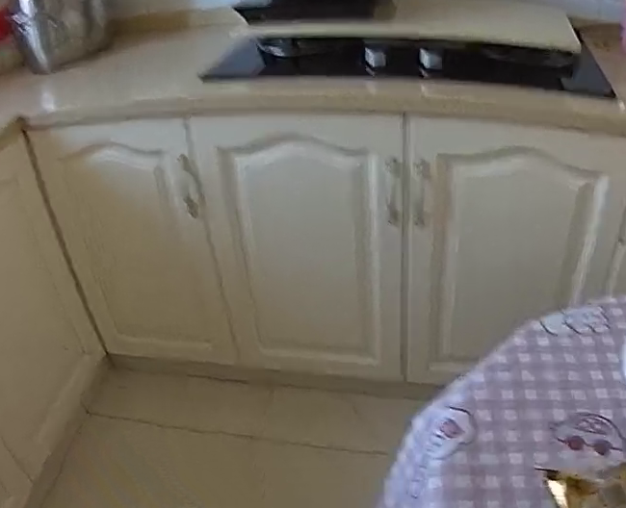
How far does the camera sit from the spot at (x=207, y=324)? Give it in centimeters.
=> 140.8 cm
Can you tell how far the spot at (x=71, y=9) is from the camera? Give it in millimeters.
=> 1331 mm
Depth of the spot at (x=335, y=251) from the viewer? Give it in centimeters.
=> 118.4 cm
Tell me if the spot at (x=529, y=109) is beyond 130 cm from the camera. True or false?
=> False
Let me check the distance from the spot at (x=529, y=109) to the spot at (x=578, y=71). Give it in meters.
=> 0.229 m
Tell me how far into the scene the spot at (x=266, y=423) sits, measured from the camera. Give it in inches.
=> 55.5 in
